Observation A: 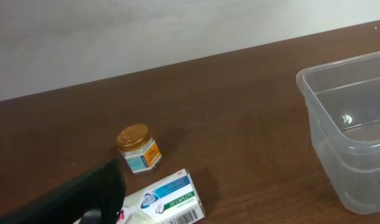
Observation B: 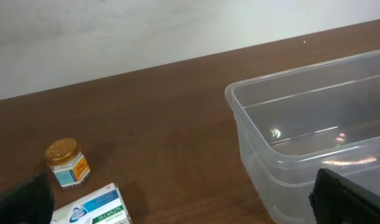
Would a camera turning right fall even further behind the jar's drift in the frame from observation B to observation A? No.
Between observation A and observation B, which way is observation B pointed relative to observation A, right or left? Right.
